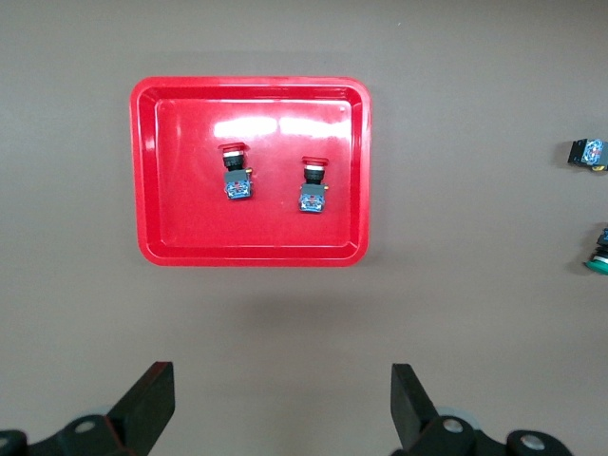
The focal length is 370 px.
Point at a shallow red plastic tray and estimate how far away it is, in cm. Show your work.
Position in the image: (288, 119)
Edges: (134, 171), (369, 171)
Size in pixels = 369 - 134 = 235 px
Real size: about 33.0 cm
Depth = focal length * real size / size in pixels = 370 * 33.0 / 235 = 52.0 cm
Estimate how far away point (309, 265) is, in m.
0.534
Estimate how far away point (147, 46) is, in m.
0.516
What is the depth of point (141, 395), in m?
0.122
